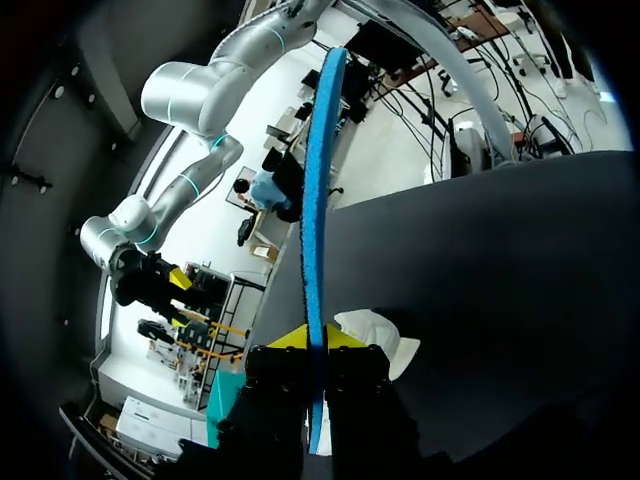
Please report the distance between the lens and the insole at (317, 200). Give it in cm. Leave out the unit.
6.7

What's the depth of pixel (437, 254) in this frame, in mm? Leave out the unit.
293

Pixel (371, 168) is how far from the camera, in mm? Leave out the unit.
2198

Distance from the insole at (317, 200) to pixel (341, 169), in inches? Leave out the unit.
120.3

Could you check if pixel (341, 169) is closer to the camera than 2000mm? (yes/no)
No

